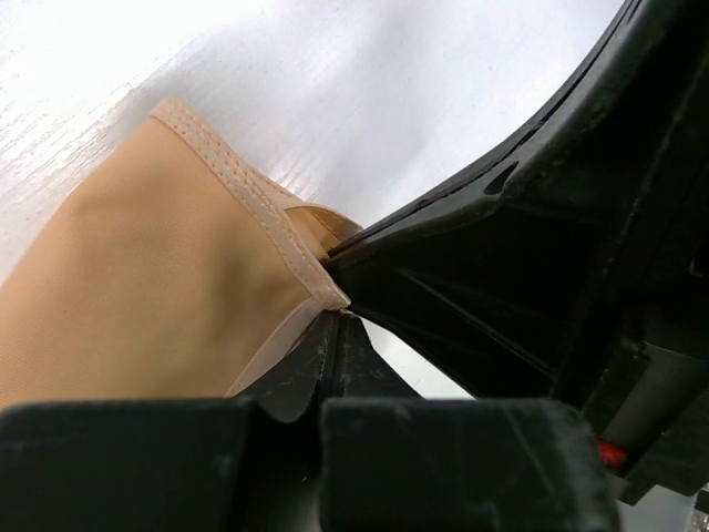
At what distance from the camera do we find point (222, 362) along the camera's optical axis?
136 mm

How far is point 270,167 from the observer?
163 millimetres

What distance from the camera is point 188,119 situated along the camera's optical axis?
0.117 meters

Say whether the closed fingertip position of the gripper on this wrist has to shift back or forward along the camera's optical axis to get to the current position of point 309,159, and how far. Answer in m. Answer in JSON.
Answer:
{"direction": "forward", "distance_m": 0.024}

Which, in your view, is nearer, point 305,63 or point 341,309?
point 341,309

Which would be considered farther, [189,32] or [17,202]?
[189,32]

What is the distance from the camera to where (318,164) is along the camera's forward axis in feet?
0.578

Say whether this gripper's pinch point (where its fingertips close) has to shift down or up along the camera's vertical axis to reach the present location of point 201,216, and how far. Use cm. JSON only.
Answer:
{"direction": "up", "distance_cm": 3.2}

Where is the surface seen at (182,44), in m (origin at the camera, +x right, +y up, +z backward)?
(-0.057, 0.074, -0.140)

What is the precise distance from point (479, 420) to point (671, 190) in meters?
0.049

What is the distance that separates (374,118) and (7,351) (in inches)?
6.14

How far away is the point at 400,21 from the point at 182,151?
13.4cm

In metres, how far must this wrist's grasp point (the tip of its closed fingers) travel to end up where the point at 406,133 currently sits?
0.104

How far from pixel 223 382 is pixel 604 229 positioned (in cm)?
11.5

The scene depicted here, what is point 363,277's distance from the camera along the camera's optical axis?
0.406 ft

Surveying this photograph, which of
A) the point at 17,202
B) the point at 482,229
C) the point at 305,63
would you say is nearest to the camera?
the point at 482,229

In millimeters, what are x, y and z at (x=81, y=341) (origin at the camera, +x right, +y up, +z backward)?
(-73, -19, -114)

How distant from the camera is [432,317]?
4.55 inches

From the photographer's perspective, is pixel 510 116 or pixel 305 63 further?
pixel 510 116

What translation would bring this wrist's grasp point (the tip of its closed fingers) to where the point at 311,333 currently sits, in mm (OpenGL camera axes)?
(-7, 0, 31)

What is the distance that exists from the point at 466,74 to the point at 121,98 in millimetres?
173

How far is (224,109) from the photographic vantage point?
150mm

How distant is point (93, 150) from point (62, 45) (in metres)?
0.028

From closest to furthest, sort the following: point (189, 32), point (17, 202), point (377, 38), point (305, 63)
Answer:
point (17, 202) → point (189, 32) → point (305, 63) → point (377, 38)

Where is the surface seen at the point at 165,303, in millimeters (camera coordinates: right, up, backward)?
(-55, -9, -124)

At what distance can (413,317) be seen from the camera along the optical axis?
12.0 cm

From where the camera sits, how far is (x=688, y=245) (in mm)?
64
